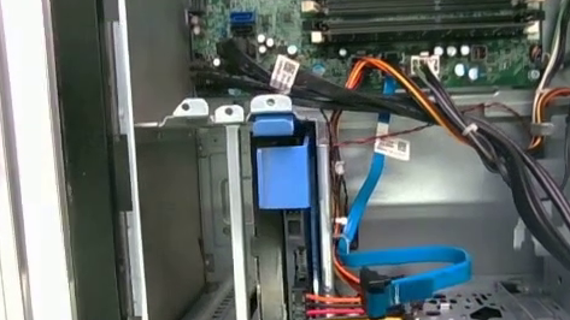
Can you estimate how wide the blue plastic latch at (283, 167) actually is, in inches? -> 0.9 in.
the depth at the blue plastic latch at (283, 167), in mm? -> 202 mm.
